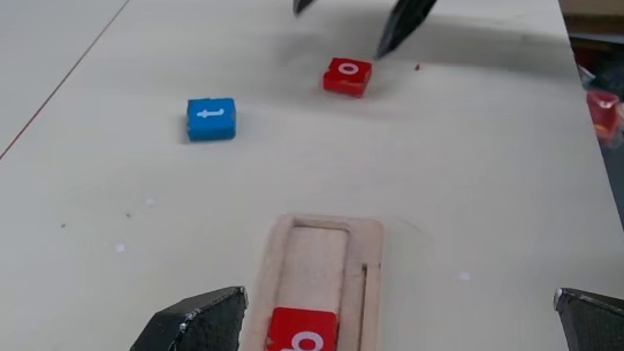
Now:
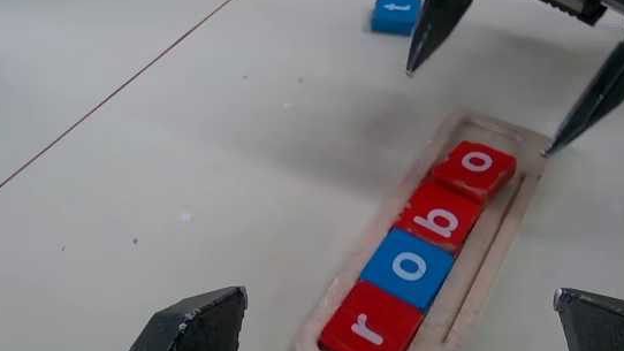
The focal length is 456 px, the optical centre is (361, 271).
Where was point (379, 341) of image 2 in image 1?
out of view
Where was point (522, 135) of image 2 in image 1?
[351, 225]
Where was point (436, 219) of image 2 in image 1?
[301, 343]
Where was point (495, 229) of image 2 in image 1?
[358, 333]
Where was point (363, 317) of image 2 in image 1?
out of view
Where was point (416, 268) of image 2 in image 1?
out of view
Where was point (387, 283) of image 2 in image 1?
out of view
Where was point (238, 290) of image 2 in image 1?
on the gripper
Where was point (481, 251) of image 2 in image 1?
out of view
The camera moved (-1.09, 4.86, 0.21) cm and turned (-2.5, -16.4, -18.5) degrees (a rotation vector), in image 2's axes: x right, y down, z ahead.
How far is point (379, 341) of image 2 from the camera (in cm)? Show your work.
Same point in image 1: out of view, so can't triangulate
Depth ≈ 17.6 cm
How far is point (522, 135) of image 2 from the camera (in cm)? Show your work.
Same point in image 1: (351, 225)
Lens distortion: small
Corrected for the turn = (351, 225) rotated by (2.5, 16.4, 18.5) degrees = (502, 224)
Disparity in y = 224 − 135 = 89 px
Pixels from centre = 224 − 271 = -47 px
Depth = (focal length × move down − pixels from centre × move ahead) ÷ disparity = (456 × 4.86 − (-47) × 0.21) ÷ 89 = (2216.16 − (-9.87)) ÷ 89 = 2226.03 ÷ 89 = 25.0 cm
